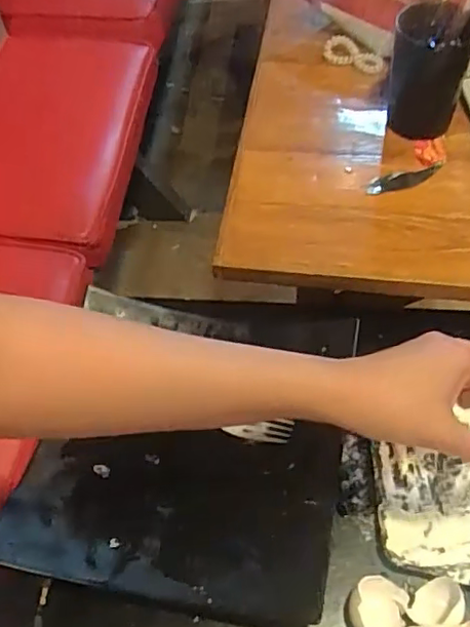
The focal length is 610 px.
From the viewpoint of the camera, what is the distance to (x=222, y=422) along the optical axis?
14.30 inches

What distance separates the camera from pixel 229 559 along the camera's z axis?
0.438 meters

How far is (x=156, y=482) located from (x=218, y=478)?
0.051m

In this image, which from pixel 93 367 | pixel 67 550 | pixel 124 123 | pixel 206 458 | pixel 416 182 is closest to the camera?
pixel 93 367

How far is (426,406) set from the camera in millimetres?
353

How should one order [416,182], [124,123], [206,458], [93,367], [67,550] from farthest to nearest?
1. [124,123]
2. [416,182]
3. [206,458]
4. [67,550]
5. [93,367]

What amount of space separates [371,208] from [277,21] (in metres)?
0.331

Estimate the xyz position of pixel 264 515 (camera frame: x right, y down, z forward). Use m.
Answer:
(0.022, 0.155, 0.460)

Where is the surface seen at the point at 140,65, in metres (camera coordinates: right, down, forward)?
(-0.178, -0.468, 1.213)

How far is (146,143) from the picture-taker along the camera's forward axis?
169.8 cm

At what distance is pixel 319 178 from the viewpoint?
1.968 feet

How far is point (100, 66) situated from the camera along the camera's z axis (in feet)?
4.027

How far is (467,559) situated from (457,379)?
0.178 metres

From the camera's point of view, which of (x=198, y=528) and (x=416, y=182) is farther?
(x=416, y=182)

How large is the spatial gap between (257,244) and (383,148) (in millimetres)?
172

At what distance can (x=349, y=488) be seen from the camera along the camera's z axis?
49.1 cm

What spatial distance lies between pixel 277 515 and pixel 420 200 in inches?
12.31

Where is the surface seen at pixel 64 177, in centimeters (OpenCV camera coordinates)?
(-37.6, -29.9, 140.2)

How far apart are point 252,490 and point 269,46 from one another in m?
0.534

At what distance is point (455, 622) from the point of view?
15.78 inches

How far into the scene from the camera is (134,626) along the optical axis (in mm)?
443

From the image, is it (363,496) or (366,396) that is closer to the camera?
(366,396)

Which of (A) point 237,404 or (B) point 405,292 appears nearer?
(A) point 237,404
